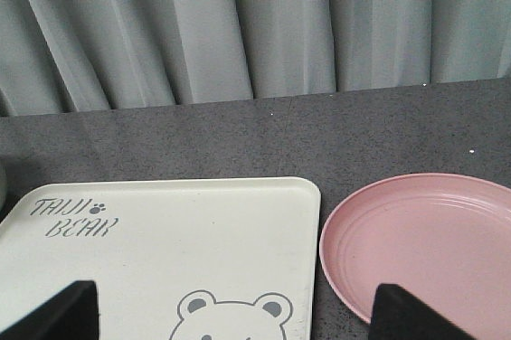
Q1. how far is the hand from the tray at column 201, row 264 at the finger tips
Options: 33.0 cm | 21.3 cm
A1. 33.0 cm

Q2. Where does the small round pink plate sit laterally compared with the fingertips?
Options: 19.3 cm to the left | 19.3 cm to the right
A2. 19.3 cm to the right

Q3. Would the hand remain short of the small round pink plate following a 50 cm forward move along its axis?
Options: No | Yes
A3. No

